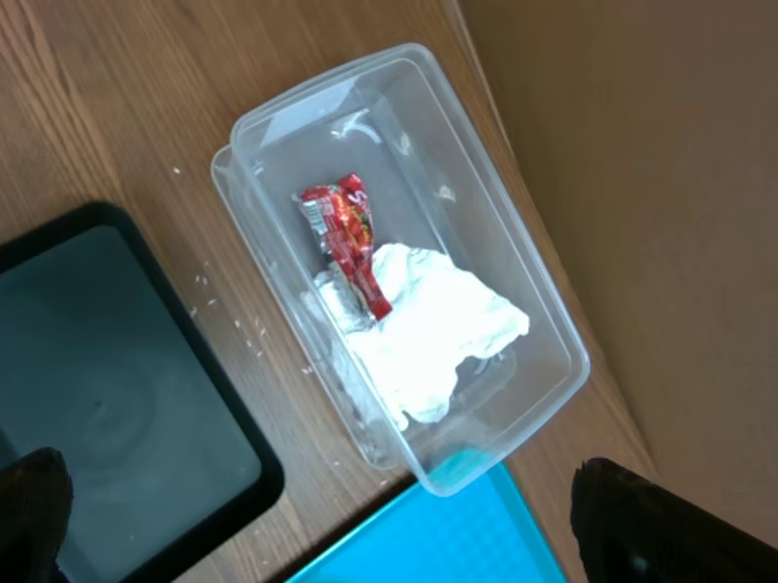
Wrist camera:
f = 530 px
Report fingertip-to-red wrapper located at (334,203) range. Give it in inches. Number only.
15.4

